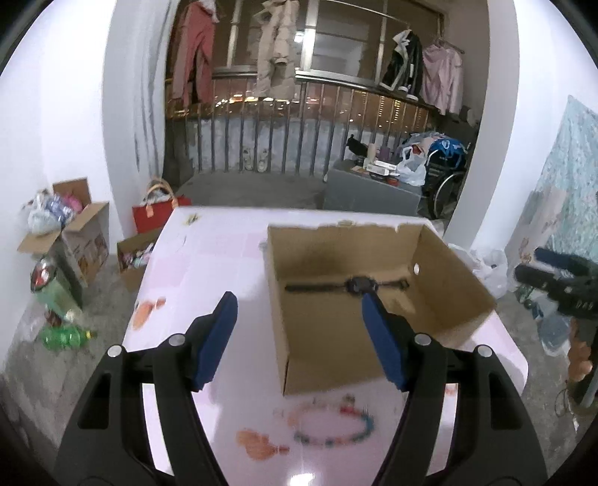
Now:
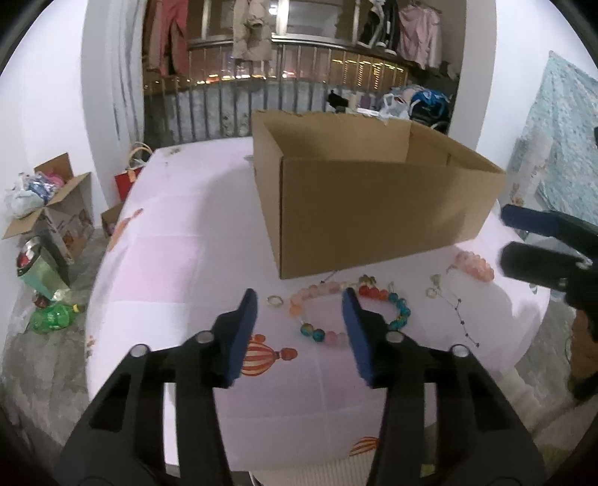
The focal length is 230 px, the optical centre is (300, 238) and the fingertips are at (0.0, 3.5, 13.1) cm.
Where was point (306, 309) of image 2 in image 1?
[299, 421]
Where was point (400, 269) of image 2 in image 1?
[377, 389]
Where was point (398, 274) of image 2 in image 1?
[375, 394]
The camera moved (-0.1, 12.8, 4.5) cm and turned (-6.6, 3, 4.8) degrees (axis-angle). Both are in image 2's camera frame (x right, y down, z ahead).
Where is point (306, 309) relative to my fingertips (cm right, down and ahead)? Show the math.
In image 1: (299, 421)
Lens distortion: too large to triangulate
Depth by eye: about 18.3 cm
Right of the camera: about 0.5 cm
Down from the camera: about 5.8 cm
From the fingertips = (right, down, depth) - fingertips = (0.5, 5.8, 18.3) - (0.0, 3.5, 13.1) = (0.5, 2.3, 5.2) cm
Between the fingers? no
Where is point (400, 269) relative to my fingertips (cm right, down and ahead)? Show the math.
In image 1: (377, 389)
Lens distortion: too large to triangulate
Depth by eye: about 22.2 cm
Right of the camera: about 10.4 cm
Down from the camera: about 3.2 cm
From the fingertips = (right, down, depth) - fingertips = (10.4, 3.2, 22.2) - (0.0, 3.5, 13.1) = (10.4, -0.3, 9.1) cm
Between the fingers? no
